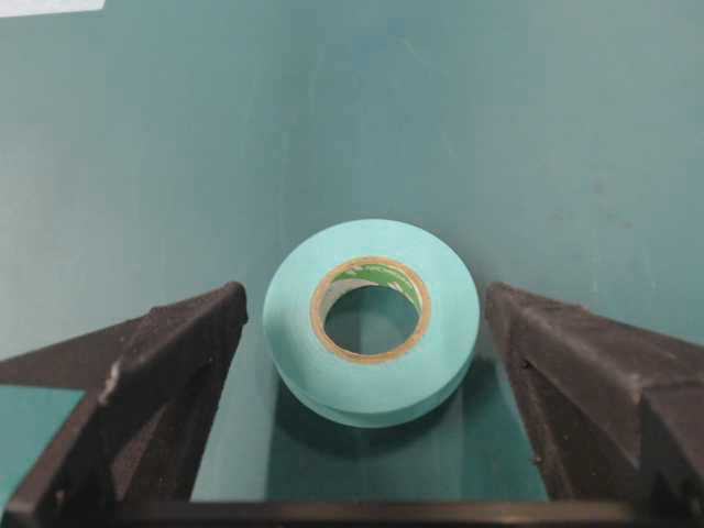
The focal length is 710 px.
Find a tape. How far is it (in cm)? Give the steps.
Location: (385, 389)
Opposite edges: (264, 323), (477, 323)
Apparent size = 477 - 264 = 213 px
True size ~ 5.2 cm
Depth = focal length * true size / apparent size = 710 * 5.2 / 213 = 17.3 cm
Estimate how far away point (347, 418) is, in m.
0.168
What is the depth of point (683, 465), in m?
0.079
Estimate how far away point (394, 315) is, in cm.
18.8
